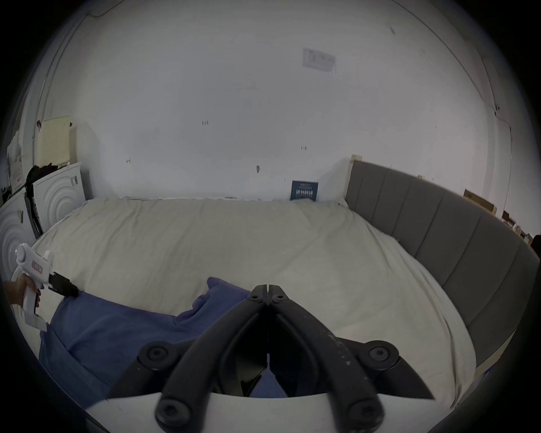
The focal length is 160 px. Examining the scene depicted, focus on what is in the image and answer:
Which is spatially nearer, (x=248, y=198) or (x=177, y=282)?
(x=177, y=282)

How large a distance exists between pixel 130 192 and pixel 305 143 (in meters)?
1.31

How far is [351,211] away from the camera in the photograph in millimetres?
822

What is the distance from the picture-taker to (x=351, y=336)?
23.2 centimetres

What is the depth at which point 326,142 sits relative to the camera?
899mm

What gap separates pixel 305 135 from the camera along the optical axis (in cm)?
87.6

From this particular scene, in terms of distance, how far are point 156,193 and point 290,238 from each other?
3.205ft

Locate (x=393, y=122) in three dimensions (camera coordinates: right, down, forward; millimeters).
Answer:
(928, -711, 833)

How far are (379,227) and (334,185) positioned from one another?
1.616ft

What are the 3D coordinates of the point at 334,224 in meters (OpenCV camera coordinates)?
(0.275, 0.033, 0.660)

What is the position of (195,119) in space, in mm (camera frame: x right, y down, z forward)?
(-450, -583, 772)

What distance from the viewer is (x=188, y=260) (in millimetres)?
404

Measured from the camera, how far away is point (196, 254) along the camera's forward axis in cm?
43.6

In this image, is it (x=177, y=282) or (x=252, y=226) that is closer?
(x=177, y=282)

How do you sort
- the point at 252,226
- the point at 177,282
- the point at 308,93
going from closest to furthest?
1. the point at 177,282
2. the point at 252,226
3. the point at 308,93

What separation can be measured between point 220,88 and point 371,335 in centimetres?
121.4

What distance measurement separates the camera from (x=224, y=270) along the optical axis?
39.0cm

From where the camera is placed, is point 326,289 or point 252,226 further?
point 252,226

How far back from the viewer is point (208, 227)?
1.938ft

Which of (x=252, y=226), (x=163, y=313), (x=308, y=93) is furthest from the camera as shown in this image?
(x=308, y=93)

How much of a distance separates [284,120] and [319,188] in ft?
1.61

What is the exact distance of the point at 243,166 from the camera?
3.053 feet

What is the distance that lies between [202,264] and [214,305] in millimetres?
152
